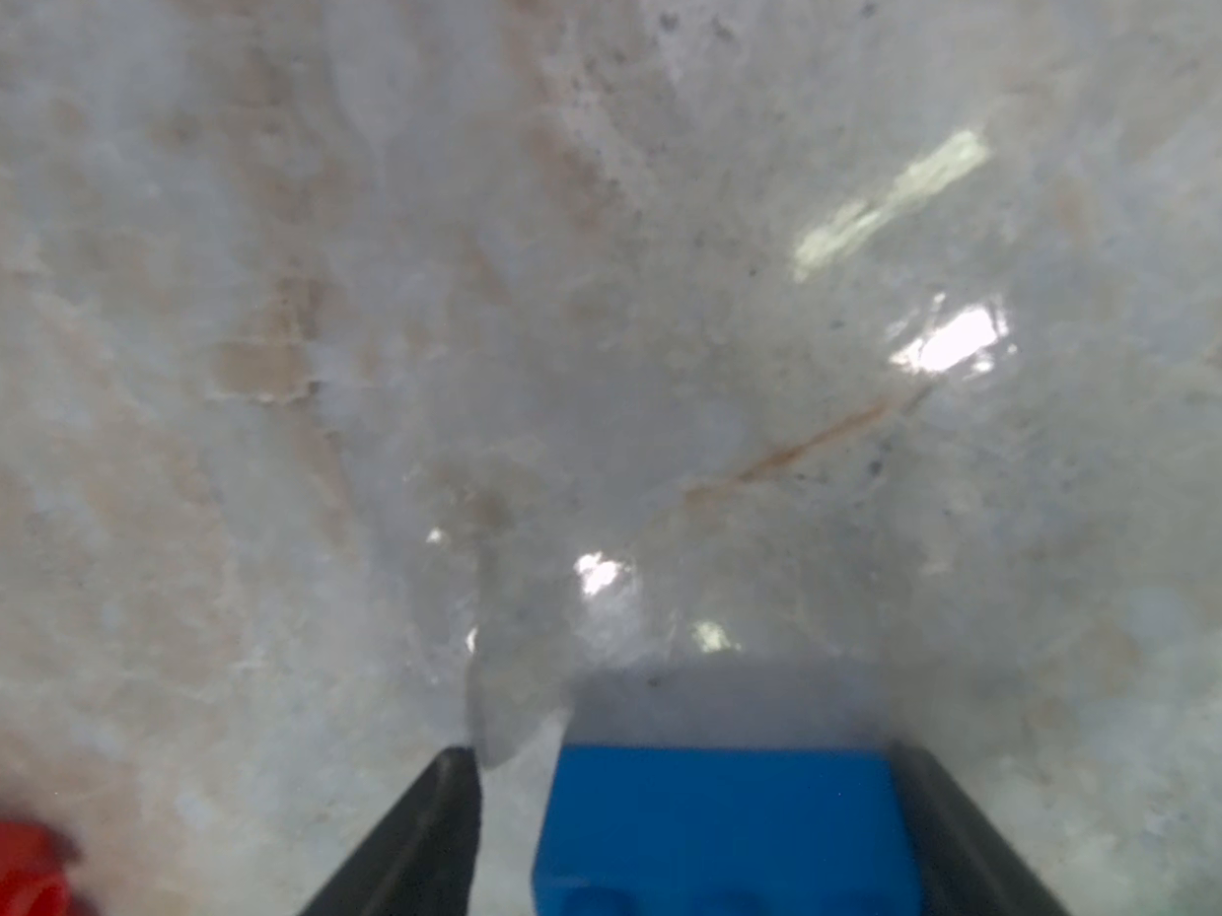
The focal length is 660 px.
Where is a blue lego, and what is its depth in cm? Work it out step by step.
Position in the image: (723, 868)
Edge pixels: (534, 871), (916, 871)
Span in pixels = 916 − 534 = 382 px
Real span ≈ 4.5 cm
Depth = focal length × real span / span in pixels = 660 × 4.5 / 382 = 7.8 cm
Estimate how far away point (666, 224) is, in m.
0.07
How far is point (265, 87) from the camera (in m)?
0.07
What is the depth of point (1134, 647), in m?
0.09
